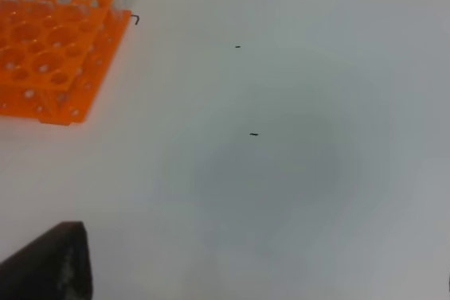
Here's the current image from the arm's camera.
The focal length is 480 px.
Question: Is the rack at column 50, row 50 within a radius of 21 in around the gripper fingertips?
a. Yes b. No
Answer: a

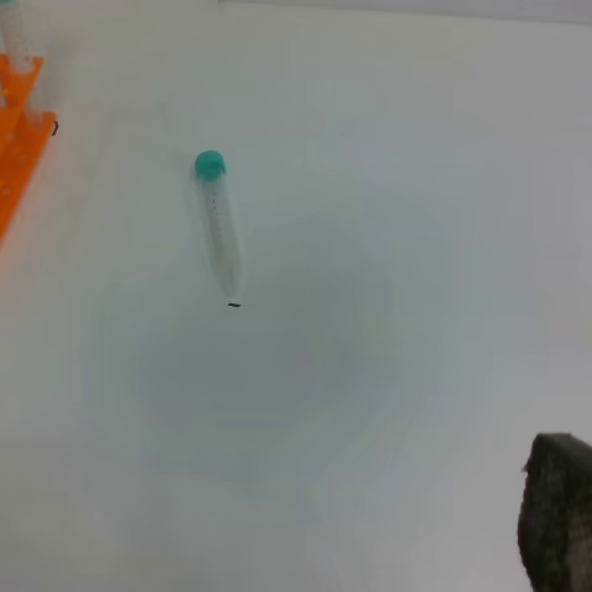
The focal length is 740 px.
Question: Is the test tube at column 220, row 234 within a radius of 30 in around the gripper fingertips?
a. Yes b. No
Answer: a

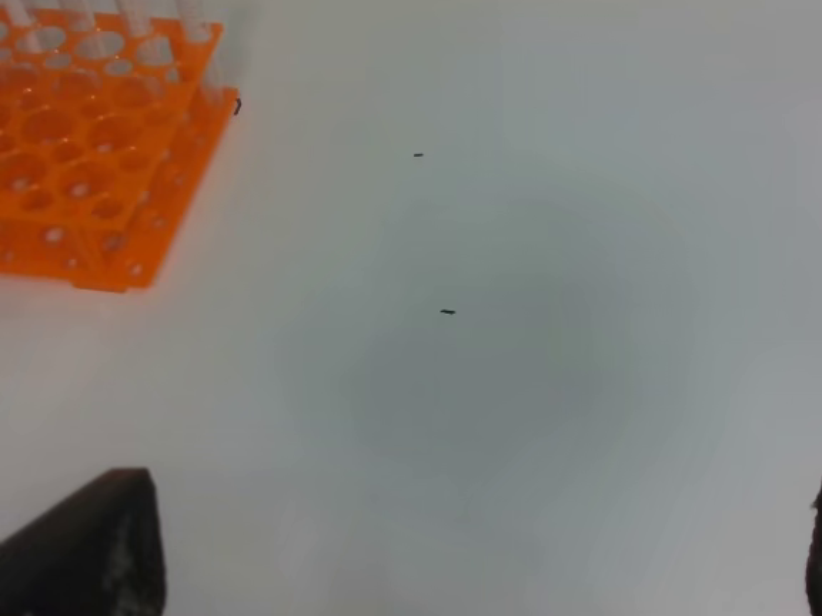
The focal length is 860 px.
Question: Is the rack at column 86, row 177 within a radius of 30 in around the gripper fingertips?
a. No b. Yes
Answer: b

